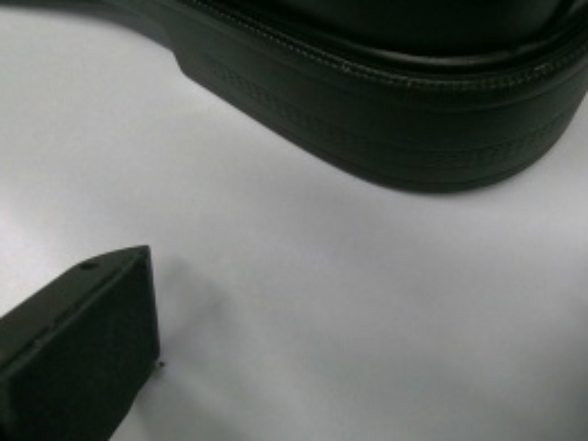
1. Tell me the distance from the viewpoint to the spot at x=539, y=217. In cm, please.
Roughly 12.2 cm from the viewpoint.
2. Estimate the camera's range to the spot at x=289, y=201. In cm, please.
Close to 13.3 cm.
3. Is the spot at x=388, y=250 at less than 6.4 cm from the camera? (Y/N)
N.
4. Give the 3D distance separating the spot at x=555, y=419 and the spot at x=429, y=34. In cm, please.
Around 8.8 cm.
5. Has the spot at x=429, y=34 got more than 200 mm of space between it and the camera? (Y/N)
N.
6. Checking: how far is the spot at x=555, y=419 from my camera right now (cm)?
It's 10.4 cm away.
